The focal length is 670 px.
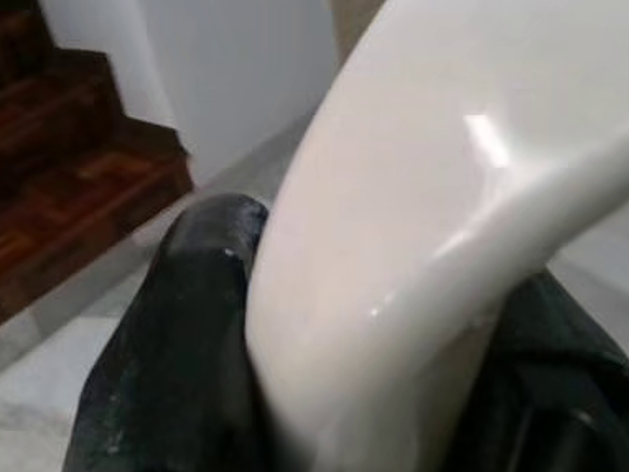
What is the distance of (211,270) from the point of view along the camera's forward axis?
0.07m

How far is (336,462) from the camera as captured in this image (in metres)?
0.06

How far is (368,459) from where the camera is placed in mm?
63

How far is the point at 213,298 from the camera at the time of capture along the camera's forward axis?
6.6cm

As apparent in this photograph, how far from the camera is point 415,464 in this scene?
0.219ft

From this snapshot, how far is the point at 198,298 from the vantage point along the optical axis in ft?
0.21

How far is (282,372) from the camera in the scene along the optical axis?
2.34 inches

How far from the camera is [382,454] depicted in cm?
6.3

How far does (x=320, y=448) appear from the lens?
6.2cm

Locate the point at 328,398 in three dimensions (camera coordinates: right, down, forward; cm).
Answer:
(0.1, 1.4, 5.8)
